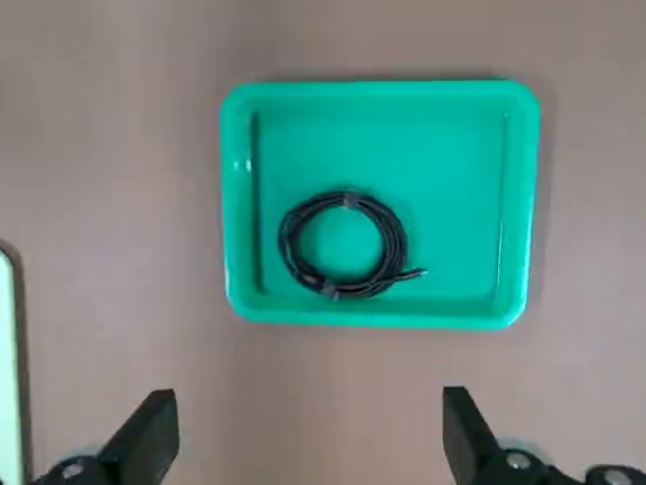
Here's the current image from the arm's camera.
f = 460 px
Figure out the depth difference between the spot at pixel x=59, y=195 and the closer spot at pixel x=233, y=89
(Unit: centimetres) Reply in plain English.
Close to 7.8 centimetres.
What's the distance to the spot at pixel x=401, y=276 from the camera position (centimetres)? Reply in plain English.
Around 51.3 centimetres.
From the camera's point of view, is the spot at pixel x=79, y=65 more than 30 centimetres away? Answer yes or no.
Yes
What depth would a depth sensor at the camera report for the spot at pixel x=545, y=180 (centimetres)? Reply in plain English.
Maybe 48.0 centimetres.
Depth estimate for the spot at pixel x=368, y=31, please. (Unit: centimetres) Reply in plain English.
It's roughly 47.8 centimetres from the lens.
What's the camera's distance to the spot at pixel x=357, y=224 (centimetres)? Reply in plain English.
The spot at pixel x=357, y=224 sits about 52.0 centimetres away.
